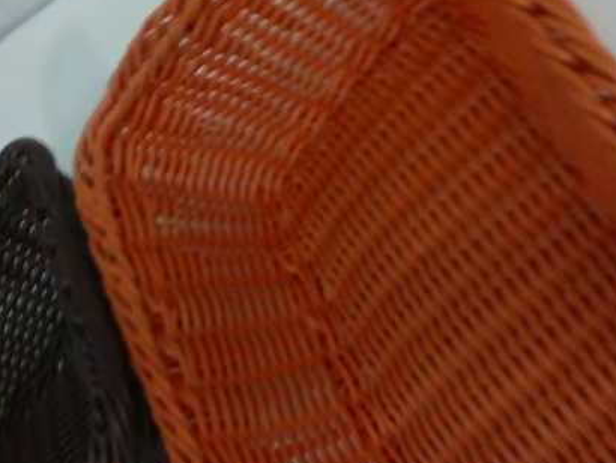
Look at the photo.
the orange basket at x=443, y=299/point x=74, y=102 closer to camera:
orange basket at x=443, y=299
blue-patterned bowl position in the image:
not in frame
